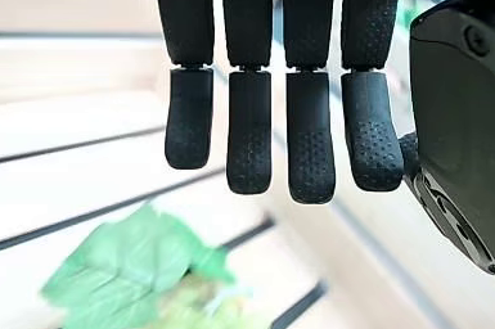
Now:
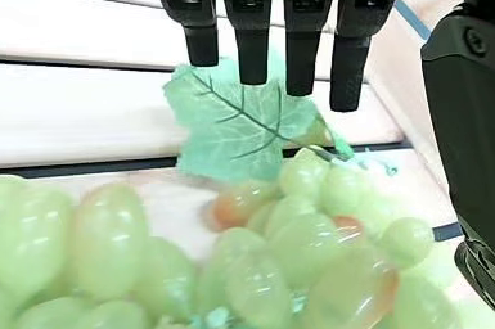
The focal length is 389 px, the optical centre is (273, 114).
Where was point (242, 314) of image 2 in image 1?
out of view
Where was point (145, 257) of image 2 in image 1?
out of view
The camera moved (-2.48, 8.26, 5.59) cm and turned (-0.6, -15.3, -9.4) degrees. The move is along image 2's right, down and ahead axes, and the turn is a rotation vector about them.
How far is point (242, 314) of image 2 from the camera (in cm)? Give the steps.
Match in image 1: out of view, so can't triangulate
Depth by eye ≈ 10.5 cm
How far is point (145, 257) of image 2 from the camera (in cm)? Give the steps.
Match in image 1: out of view, so can't triangulate
Depth by eye ≈ 11.7 cm
